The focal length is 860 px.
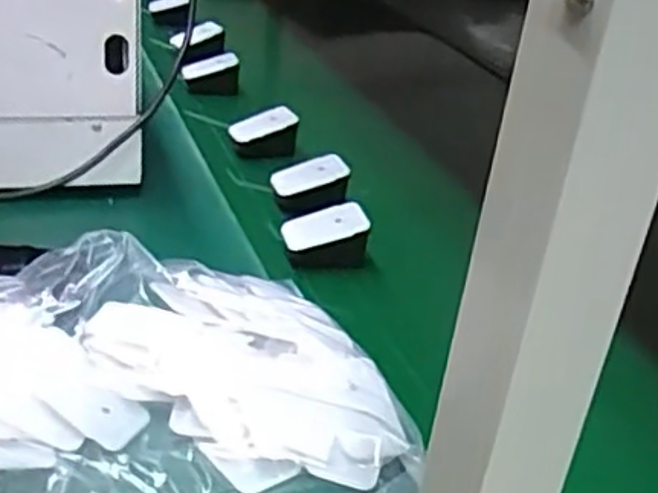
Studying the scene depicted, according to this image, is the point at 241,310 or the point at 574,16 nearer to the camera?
the point at 574,16

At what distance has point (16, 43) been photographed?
669 mm

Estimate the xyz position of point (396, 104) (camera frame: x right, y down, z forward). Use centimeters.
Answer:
(19.1, -41.5, 251.5)

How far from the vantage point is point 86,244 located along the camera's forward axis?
1.848 ft

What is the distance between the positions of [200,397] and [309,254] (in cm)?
21.4

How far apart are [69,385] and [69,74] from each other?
0.988 ft

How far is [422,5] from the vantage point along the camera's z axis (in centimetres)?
163.3

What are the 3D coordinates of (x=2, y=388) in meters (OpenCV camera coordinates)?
(-0.189, 0.082, 0.490)

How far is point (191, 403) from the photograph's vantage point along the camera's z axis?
505mm

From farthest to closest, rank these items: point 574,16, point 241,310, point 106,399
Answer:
point 241,310 → point 106,399 → point 574,16

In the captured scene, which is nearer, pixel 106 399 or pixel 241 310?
pixel 106 399

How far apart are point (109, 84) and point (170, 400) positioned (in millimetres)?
316

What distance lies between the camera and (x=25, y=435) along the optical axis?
18.44 inches

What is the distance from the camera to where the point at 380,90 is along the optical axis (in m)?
2.510

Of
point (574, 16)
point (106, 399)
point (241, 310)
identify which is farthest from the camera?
point (241, 310)

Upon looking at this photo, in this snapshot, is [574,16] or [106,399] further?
[106,399]

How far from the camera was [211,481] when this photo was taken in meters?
0.469

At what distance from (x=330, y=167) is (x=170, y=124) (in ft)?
0.772

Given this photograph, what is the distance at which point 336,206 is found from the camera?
0.717 metres

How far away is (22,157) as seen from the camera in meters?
0.725

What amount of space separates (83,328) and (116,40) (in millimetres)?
269

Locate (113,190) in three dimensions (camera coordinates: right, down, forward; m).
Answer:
(-0.193, -0.050, 0.756)

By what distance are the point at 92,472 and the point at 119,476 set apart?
0.015 metres
